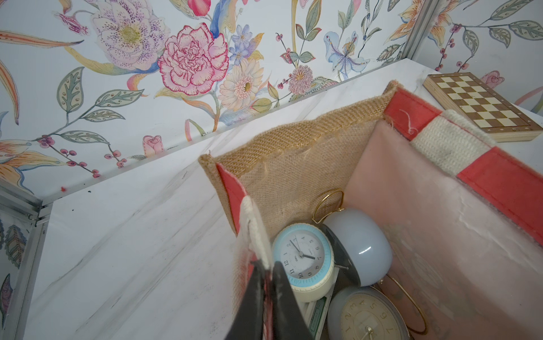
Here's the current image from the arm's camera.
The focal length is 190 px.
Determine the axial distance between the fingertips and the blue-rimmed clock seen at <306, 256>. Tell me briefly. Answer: Something like 106 mm.
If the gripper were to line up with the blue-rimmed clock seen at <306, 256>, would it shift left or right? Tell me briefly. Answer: Right, no doubt.
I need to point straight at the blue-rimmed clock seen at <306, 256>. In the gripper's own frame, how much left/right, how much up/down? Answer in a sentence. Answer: It's 48 mm right and 119 mm down.
